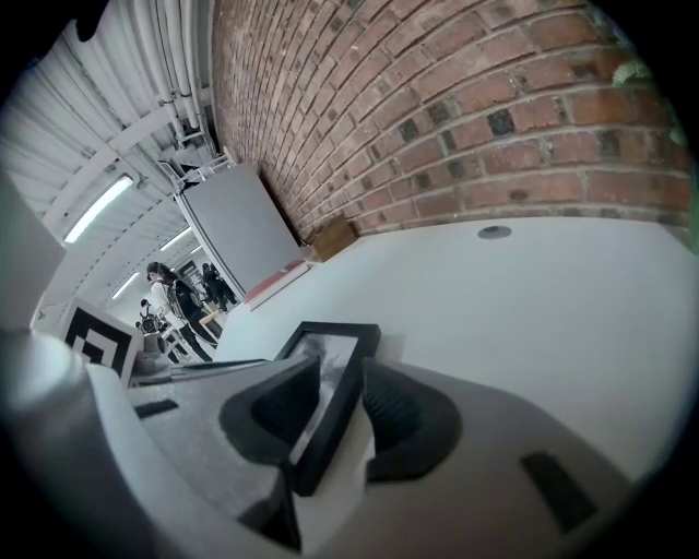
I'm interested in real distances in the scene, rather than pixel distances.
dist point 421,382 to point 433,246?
about 10.8 inches
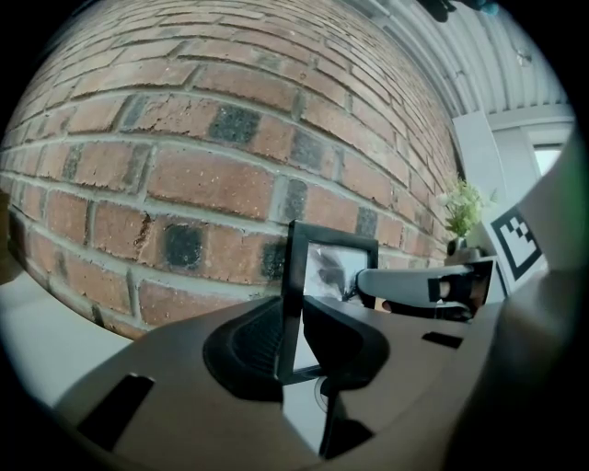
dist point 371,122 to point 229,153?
about 8.4 inches
